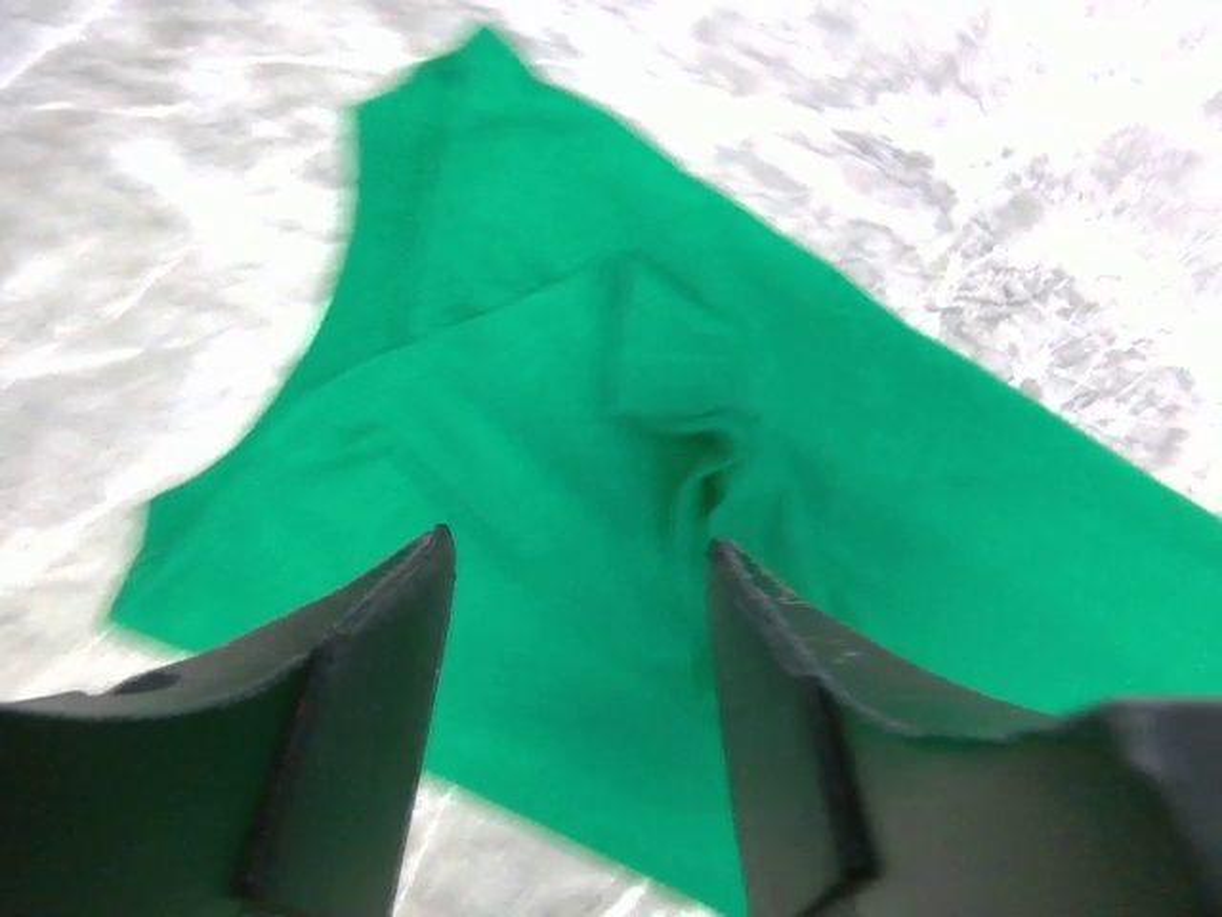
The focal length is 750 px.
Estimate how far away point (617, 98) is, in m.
0.251
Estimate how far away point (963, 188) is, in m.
0.261
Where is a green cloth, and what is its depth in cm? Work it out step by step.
Pixel: (569, 362)
Opposite edges: (563, 833), (850, 282)
Size in pixels = sqrt((850 - 563)**2 + (833 - 282)**2) = 621 px
Physical size ~ 22.8 cm
Depth = focal length * physical size / size in pixels = 750 * 22.8 / 621 = 27.5 cm
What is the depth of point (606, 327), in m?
0.256
